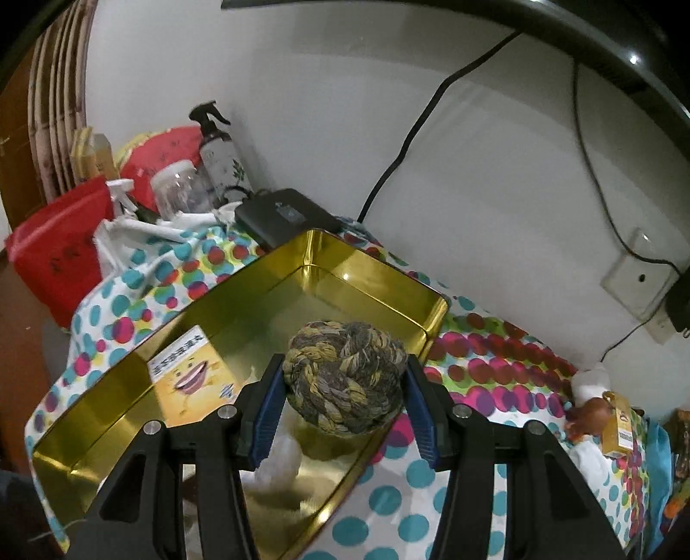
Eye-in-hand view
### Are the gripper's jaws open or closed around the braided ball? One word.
Closed

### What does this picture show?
A black and blue gripper holds a braided ball above a shiny gold tray on a table with a colourful dotted cloth.

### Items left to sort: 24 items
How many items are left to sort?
There are 24 items left to sort.

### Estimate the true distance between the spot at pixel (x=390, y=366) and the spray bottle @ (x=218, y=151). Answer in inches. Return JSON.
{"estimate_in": 15.3}

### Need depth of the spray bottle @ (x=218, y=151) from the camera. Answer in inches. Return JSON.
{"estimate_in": 12.8}

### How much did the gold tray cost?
Can't tell from the photo.

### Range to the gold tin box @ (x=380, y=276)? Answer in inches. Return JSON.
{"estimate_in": 9.9}

